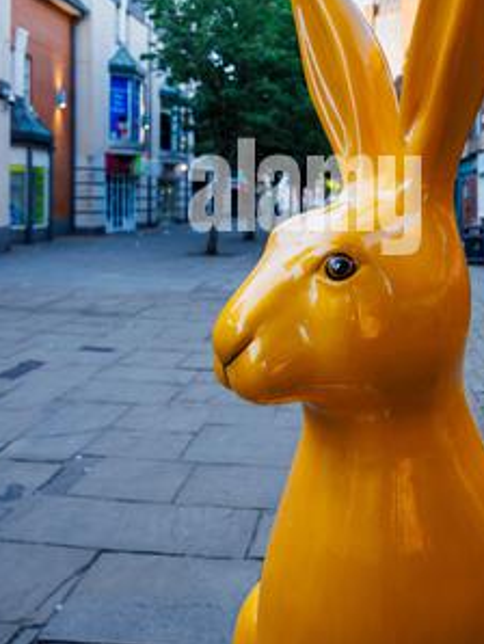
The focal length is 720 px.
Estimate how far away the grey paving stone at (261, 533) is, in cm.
340.4
